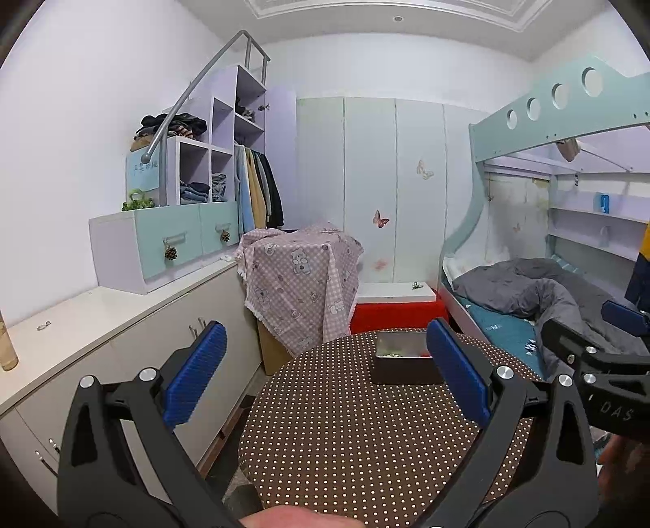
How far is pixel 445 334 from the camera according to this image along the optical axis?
0.092m

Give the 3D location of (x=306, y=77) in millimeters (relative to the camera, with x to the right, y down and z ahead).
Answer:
(-165, -1403, 1673)

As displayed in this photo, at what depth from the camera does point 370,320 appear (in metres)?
1.625

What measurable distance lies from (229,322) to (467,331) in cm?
129.2

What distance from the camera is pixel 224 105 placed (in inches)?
46.11

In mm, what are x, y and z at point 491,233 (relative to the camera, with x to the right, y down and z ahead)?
(1346, -145, 1727)

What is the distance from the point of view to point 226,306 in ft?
3.464

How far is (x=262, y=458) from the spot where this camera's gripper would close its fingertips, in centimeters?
29.6

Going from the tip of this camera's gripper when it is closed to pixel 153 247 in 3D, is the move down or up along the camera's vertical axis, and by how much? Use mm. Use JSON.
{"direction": "up", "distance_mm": 48}

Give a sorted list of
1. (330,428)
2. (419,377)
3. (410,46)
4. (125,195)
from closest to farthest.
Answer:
(330,428), (419,377), (125,195), (410,46)

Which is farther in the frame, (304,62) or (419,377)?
(304,62)

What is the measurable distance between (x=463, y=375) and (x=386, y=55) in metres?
2.273

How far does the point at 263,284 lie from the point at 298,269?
0.210 metres

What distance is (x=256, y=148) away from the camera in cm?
174.9

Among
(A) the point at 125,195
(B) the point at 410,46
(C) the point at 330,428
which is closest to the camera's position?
(C) the point at 330,428

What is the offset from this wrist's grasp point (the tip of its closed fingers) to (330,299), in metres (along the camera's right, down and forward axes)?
(0.017, 0.189, 1.032)

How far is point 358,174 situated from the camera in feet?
5.899

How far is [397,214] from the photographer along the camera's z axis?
1821mm

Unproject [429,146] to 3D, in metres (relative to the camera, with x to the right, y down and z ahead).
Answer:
(0.784, -0.803, 1.678)

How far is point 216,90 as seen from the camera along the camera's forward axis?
1.221 meters

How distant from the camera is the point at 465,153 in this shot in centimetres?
164.2

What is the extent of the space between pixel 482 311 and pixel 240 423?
4.785 feet

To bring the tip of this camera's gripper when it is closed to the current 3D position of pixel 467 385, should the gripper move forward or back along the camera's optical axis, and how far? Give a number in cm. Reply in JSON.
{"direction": "back", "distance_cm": 6.2}

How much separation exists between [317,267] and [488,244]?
147.5 centimetres

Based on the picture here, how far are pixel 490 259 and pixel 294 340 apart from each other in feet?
5.425

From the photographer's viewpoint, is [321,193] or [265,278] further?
[321,193]

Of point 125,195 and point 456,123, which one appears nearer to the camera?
point 125,195
